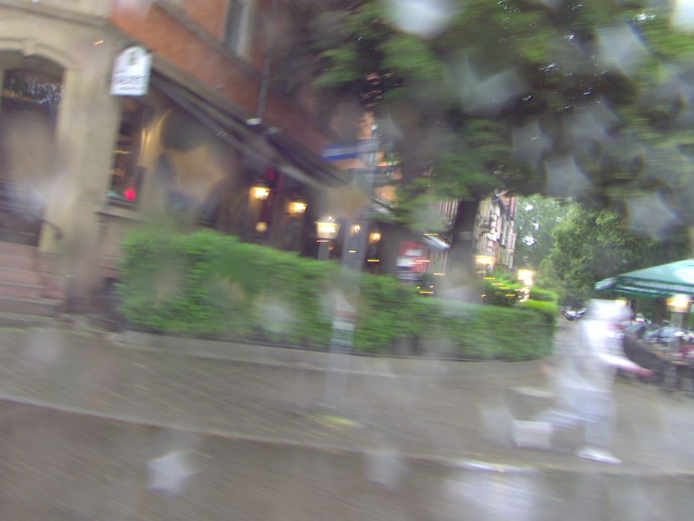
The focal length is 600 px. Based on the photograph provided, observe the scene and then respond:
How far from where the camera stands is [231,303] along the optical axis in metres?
8.48

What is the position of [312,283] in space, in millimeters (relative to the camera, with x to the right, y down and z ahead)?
(-522, 330, 8953)

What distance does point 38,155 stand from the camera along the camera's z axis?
961 centimetres

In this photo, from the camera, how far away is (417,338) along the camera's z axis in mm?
10357

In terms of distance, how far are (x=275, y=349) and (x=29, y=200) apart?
483cm

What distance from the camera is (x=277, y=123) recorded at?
50.4 feet

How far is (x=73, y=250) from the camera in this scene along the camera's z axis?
9.19 metres

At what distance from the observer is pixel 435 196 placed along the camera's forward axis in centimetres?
986

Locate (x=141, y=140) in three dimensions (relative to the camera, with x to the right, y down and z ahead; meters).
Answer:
(-3.80, -2.12, 10.77)

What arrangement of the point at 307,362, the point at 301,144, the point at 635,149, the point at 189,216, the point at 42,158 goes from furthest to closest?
1. the point at 301,144
2. the point at 189,216
3. the point at 635,149
4. the point at 42,158
5. the point at 307,362

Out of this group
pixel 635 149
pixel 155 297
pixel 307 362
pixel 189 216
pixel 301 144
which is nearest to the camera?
pixel 155 297

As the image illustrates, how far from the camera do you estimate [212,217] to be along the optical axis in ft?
44.3

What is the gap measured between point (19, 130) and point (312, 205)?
10271 millimetres

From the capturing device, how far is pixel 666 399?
42.1 ft

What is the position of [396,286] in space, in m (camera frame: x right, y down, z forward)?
(0.78, 0.41, 9.79)

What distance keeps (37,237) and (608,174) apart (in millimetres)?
9741

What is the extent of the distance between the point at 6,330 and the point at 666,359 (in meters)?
13.9

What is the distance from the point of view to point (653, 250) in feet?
117

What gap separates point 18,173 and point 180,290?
3.79m

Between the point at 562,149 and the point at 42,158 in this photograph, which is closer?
the point at 42,158

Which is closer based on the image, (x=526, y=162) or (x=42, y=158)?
(x=42, y=158)

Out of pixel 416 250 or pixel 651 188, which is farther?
pixel 651 188

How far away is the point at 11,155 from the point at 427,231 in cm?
698
